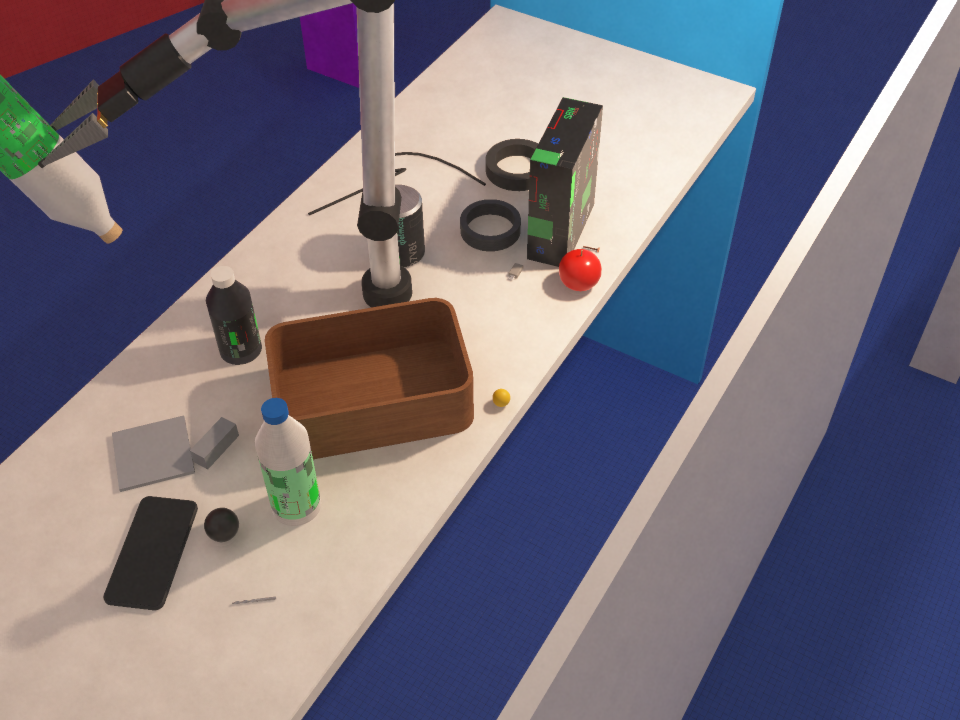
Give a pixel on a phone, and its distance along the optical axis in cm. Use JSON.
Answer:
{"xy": [151, 553], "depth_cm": 139.6}

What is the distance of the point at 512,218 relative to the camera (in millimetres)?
1791

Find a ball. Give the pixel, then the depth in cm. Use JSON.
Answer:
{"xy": [501, 397], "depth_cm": 153.7}

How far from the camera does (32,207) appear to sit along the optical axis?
3.082 meters

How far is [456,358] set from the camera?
1.583 m

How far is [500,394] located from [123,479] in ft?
1.668

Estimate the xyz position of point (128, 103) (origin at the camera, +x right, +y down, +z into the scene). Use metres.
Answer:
(-0.456, -0.333, 1.466)

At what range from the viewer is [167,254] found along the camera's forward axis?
9.700 feet

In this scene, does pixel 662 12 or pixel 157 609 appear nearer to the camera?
pixel 157 609

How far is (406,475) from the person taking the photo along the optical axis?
148.1 centimetres

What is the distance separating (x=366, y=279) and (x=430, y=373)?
0.187 m

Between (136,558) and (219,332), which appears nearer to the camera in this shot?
(136,558)

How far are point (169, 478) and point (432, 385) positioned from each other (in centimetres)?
37.3

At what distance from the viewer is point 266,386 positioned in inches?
62.31

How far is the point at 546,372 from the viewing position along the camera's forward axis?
5.242 feet

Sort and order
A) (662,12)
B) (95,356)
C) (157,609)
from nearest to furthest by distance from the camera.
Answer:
(157,609) → (662,12) → (95,356)

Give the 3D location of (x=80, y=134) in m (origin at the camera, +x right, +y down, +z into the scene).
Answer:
(-0.511, -0.289, 1.447)

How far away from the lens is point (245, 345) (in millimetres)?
1585

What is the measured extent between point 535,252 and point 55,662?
879 millimetres
